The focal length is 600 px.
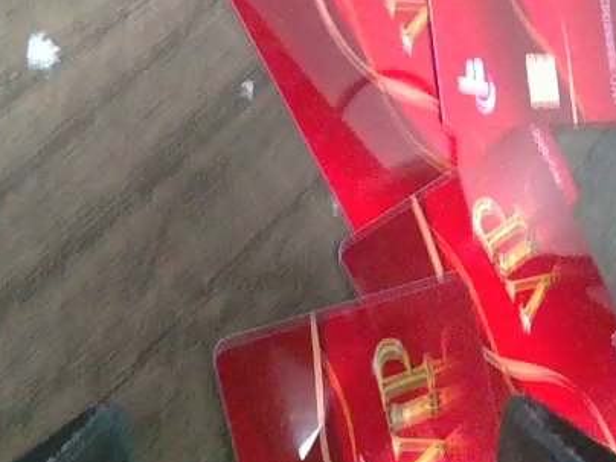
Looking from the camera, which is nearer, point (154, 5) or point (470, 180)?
point (154, 5)

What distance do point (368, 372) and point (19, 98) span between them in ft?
0.257

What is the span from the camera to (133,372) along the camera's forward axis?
0.101m

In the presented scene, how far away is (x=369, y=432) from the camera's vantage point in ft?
0.375

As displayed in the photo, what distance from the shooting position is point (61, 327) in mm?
97

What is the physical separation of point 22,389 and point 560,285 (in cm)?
10.9

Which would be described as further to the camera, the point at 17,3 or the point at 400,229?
the point at 400,229

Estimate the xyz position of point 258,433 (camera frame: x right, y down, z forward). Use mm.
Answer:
(-9, 36, 107)

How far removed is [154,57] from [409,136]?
0.168 feet

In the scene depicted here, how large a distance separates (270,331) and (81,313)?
0.107 ft

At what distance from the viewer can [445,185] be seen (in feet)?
0.402

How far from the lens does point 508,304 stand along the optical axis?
0.416 feet

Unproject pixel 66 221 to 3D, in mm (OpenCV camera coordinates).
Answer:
(-40, -2, 98)

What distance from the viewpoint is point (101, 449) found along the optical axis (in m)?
0.085

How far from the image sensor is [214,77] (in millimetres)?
107

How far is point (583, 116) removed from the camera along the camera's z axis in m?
0.136

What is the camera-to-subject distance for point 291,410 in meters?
0.109

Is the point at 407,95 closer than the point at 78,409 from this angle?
No

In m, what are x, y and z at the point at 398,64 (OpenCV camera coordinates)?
(0.018, -0.034, 0.120)

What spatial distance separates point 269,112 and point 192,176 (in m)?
0.019

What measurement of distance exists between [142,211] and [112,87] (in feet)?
0.071
